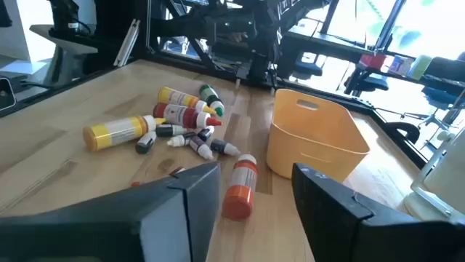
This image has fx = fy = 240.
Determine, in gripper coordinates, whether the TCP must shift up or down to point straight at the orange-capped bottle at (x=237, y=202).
Down.
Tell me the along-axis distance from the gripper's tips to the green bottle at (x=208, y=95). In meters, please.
0.419 meters.
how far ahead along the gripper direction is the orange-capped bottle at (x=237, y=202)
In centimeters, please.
11.8 centimeters.
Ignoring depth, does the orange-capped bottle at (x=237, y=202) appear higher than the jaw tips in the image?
No.
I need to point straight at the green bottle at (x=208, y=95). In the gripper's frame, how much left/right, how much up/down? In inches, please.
Left: 2.8 inches and down: 2.1 inches.
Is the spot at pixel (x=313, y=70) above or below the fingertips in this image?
Above.
